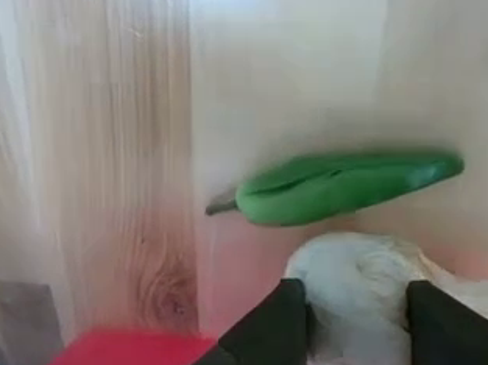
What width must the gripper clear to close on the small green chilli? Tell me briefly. It measures about 0.6 in.
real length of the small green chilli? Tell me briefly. About 2.4 in, I think.
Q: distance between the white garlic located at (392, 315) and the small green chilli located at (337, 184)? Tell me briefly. Close to 1.3 in.
